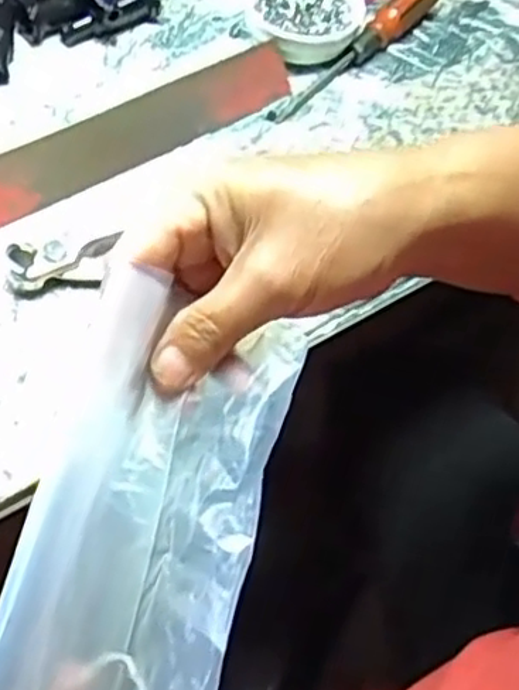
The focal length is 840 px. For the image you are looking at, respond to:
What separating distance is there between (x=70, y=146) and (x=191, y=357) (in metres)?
0.214

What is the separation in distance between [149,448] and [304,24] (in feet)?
1.192

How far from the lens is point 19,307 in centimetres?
41.7

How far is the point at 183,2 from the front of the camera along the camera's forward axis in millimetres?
580

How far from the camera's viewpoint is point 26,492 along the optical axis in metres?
0.360

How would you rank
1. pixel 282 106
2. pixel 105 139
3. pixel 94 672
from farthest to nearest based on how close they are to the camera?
pixel 282 106 → pixel 105 139 → pixel 94 672

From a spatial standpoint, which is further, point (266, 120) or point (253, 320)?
point (266, 120)

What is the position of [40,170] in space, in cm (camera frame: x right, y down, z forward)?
(-12.1, -9.6, 45.4)

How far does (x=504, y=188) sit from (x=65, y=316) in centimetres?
21.7

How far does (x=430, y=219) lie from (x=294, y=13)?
1.045ft

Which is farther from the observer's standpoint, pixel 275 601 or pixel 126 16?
pixel 275 601

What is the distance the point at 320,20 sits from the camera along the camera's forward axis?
55.7 cm

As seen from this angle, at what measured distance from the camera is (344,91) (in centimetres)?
53.9

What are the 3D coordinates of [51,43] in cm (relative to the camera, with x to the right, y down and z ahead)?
(-13.6, -19.6, 53.9)

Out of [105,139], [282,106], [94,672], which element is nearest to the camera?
[94,672]

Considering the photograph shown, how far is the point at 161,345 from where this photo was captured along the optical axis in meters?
0.302

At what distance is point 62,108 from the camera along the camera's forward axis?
0.501 meters

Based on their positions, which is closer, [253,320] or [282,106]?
[253,320]

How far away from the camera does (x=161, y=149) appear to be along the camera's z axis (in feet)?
1.636

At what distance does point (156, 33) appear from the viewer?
0.557 metres

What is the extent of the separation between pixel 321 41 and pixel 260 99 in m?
0.053

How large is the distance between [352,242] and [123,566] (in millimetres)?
140

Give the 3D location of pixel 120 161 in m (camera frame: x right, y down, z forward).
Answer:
(-0.081, -0.106, 0.483)
